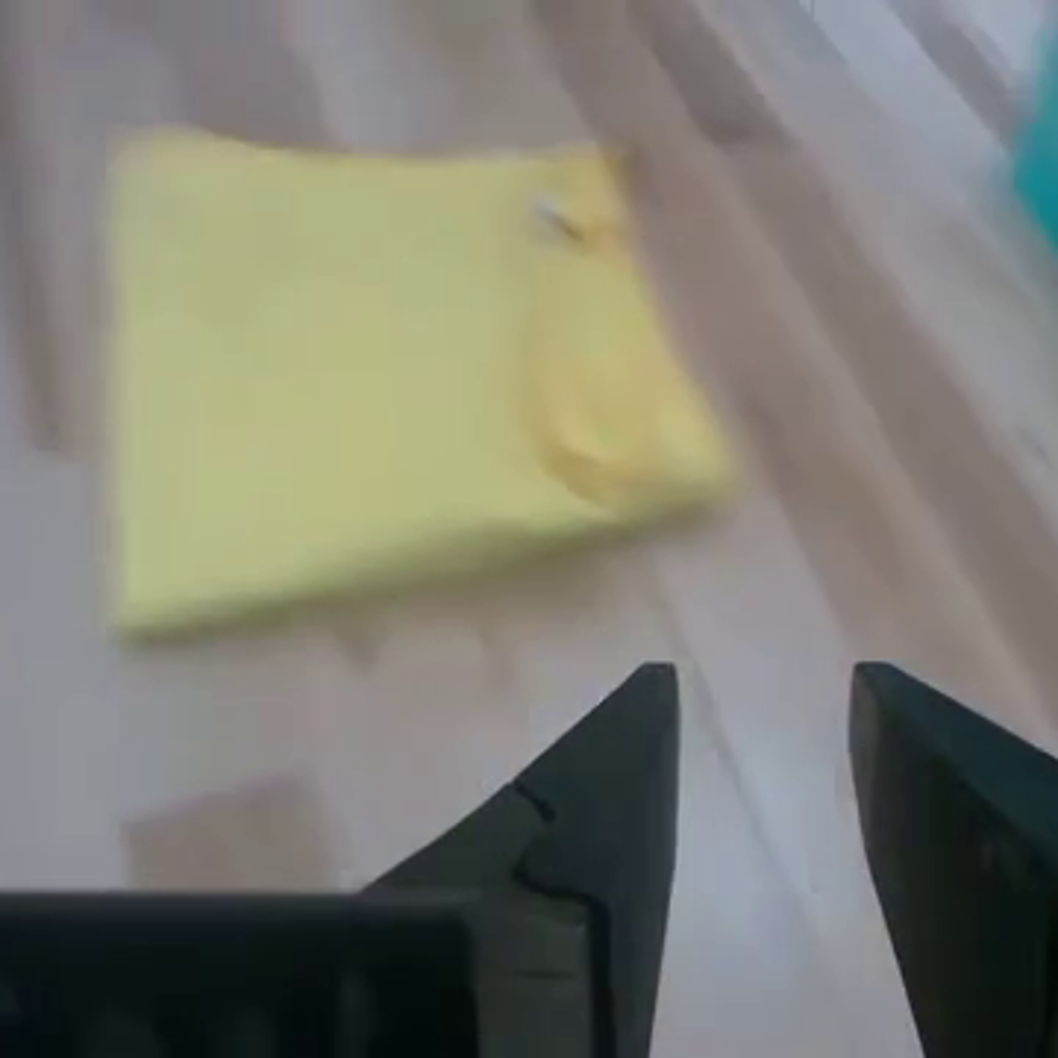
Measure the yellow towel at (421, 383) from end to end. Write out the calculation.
True size ≈ 15.6 cm
Endpoints: (113, 383), (689, 383)
Size in the image = 689 - 113 = 576 px
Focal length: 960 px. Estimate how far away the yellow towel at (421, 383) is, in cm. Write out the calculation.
Distance = focal length * true size / size in the image = 960 * 15.6 / 576 = 26.0 cm
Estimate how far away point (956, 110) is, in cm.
40.9
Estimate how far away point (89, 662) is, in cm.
21.4
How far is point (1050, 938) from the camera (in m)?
0.06
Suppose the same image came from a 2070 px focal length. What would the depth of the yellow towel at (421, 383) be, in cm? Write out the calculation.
Distance = focal length * true size / size in the image = 2070 * 15.6 / 576 = 56.1 cm
